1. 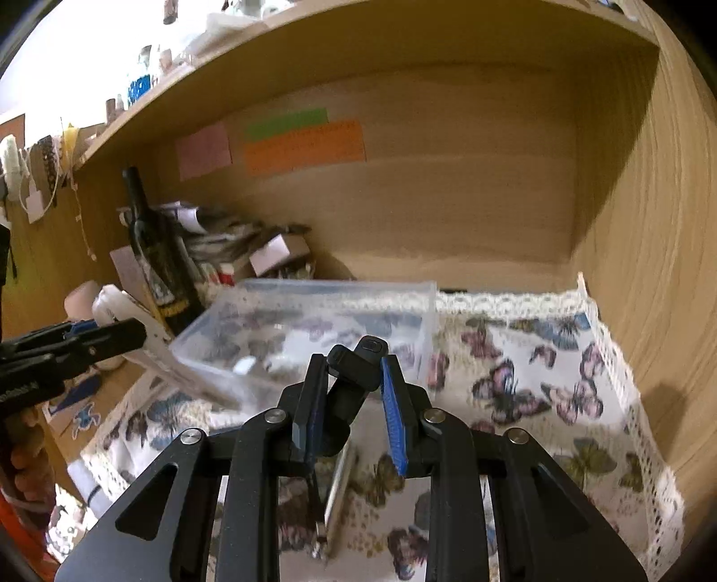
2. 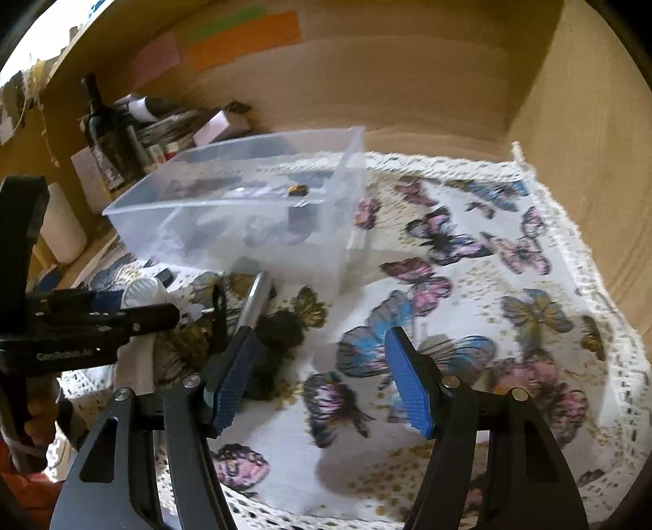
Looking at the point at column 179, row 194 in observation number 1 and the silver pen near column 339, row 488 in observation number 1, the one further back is the point at column 179, row 194 in observation number 1.
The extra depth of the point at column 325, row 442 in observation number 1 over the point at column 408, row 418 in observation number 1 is 2.4 cm.
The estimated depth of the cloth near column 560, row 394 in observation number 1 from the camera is 20.7 cm.
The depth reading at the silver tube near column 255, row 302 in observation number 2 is 17.0 cm.
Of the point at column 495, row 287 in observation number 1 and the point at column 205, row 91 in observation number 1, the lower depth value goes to the point at column 205, row 91 in observation number 1.
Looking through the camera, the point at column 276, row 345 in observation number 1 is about 35.2 cm away.
